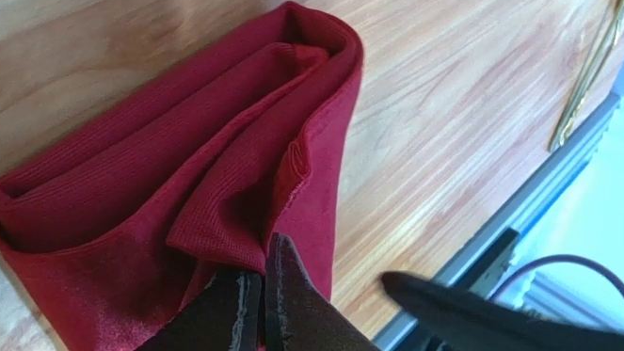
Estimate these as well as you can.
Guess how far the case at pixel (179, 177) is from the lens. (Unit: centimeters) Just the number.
12.4

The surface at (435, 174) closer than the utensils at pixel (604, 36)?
yes

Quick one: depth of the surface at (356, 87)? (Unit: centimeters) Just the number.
14.9

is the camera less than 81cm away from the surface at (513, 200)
yes

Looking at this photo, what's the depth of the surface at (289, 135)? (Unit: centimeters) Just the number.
13.8

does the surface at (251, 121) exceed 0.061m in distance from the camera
yes

